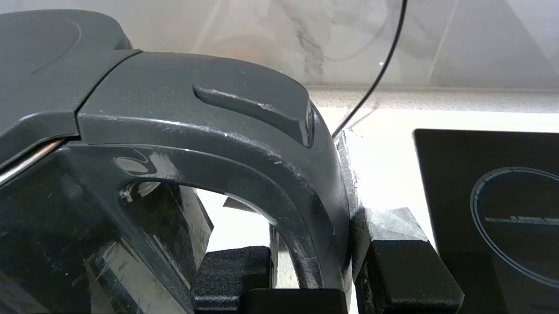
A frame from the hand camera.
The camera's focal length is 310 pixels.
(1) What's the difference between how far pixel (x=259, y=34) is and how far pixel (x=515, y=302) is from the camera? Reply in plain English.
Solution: Pixel (x=259, y=34) is farther by 0.134m.
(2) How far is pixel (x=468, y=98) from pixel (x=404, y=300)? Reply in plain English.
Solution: It comes to 0.606m.
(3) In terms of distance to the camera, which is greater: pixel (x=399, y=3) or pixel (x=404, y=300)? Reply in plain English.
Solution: Pixel (x=399, y=3) lies farther out.
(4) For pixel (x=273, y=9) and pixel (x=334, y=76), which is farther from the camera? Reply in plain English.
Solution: Pixel (x=334, y=76) sits farther back.
